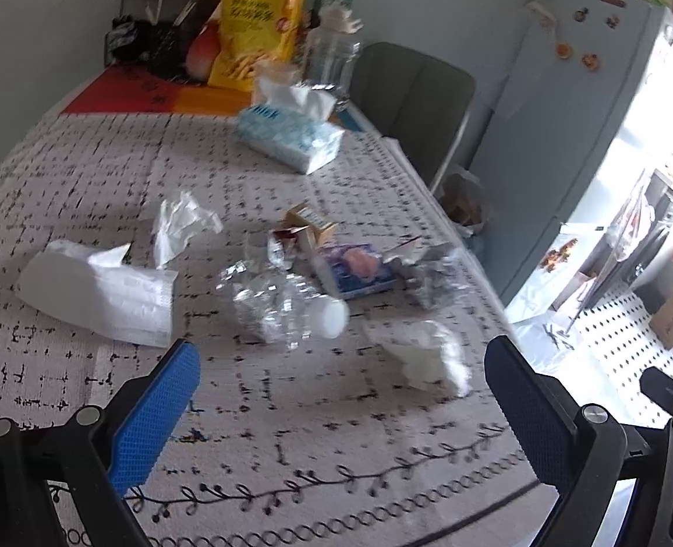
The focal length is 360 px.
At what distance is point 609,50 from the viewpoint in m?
0.723

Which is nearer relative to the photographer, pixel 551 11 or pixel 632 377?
pixel 551 11

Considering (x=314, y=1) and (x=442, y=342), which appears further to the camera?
(x=314, y=1)

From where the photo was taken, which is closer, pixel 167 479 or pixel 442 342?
pixel 167 479

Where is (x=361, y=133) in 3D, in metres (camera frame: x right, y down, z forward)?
(0.051, -0.278, 0.675)

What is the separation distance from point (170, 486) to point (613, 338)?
2.297 metres

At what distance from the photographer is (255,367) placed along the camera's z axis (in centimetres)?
27.1

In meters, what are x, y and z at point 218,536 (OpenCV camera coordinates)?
(-0.073, 0.167, 0.172)

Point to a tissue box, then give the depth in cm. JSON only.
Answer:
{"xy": [289, 130], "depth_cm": 48.3}

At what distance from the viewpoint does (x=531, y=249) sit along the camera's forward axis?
118.6 centimetres

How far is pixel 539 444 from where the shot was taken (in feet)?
0.244

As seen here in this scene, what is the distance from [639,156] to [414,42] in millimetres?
965

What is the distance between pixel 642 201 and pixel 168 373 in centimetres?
191.8

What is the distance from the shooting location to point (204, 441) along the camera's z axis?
0.217 meters

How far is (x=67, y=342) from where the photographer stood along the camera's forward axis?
228 mm

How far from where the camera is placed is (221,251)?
351 millimetres

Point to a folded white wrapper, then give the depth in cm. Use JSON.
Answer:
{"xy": [99, 288], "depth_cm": 23.0}

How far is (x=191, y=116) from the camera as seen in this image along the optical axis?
21.71 inches

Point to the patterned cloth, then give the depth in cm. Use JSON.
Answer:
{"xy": [283, 451], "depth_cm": 22.9}

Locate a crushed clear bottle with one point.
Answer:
(286, 305)

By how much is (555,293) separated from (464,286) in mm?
1421

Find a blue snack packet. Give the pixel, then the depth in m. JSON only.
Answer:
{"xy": [356, 267], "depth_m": 0.353}

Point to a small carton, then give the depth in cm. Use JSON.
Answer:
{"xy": [309, 223], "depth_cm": 37.5}
